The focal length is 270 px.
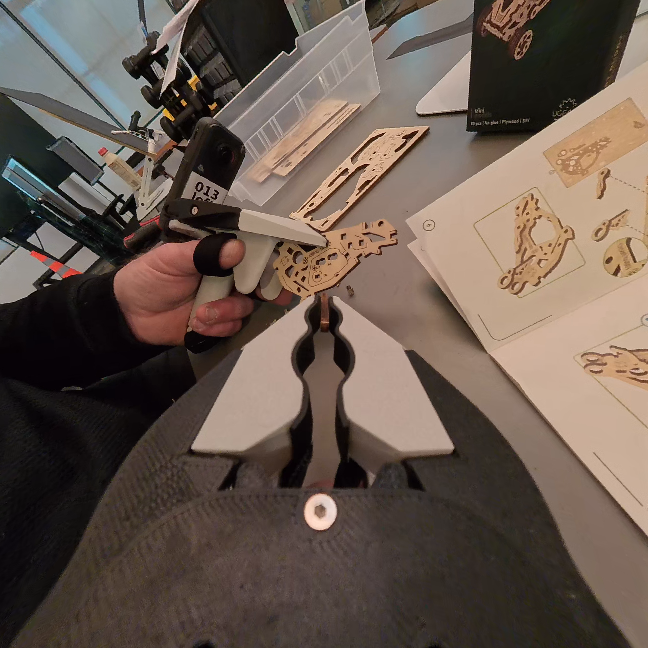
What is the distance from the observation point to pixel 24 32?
117.96 inches

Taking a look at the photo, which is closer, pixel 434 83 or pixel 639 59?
pixel 639 59

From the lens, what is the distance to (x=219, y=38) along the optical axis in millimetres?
510

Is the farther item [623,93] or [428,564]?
[623,93]

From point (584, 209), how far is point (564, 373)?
81 mm

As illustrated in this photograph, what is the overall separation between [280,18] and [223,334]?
26.67 inches

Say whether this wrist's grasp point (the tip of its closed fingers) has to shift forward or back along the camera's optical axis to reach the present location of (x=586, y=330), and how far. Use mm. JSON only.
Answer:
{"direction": "back", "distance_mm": 21}

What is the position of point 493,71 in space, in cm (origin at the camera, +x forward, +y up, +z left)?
(21.1, 19.6, -13.2)

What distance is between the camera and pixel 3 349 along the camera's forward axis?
0.801ft

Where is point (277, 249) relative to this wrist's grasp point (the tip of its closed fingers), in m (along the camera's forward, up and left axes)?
(0.054, 0.041, 0.036)

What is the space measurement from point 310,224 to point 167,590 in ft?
1.032

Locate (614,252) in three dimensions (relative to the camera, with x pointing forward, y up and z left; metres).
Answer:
(0.132, 0.035, -0.141)

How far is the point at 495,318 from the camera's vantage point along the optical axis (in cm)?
14.6

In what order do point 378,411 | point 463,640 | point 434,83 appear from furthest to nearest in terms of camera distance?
point 434,83 > point 378,411 > point 463,640

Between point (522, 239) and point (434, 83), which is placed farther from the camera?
point (434, 83)

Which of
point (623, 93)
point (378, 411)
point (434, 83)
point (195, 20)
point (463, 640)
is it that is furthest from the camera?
point (195, 20)

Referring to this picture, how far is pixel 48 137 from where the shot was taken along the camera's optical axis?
2482 millimetres

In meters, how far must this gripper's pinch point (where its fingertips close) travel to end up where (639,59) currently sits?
0.300

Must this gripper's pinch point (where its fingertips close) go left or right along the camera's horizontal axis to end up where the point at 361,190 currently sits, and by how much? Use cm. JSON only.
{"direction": "right", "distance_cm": 4.2}

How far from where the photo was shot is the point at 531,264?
140 mm

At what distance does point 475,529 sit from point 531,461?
9.8cm

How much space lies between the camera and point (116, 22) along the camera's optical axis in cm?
330.0

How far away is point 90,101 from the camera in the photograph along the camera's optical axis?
348.9 cm

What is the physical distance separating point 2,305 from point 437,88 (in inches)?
20.82

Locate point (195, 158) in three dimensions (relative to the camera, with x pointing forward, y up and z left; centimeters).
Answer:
(24.2, 14.7, 11.4)

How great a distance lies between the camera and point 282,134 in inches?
15.37

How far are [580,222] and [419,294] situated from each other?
8.8cm
